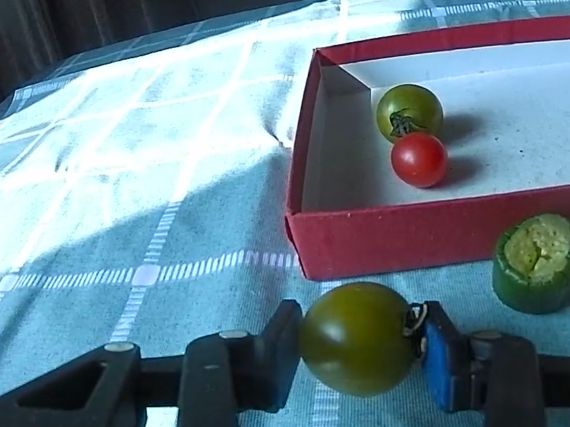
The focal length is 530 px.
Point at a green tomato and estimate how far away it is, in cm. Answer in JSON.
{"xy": [355, 346], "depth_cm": 13.4}
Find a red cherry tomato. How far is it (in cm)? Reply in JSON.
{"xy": [417, 153], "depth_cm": 23.6}
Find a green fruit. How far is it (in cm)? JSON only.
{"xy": [538, 254], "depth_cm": 16.9}
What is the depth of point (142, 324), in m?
0.199
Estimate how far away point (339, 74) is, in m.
0.347
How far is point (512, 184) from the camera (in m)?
0.238
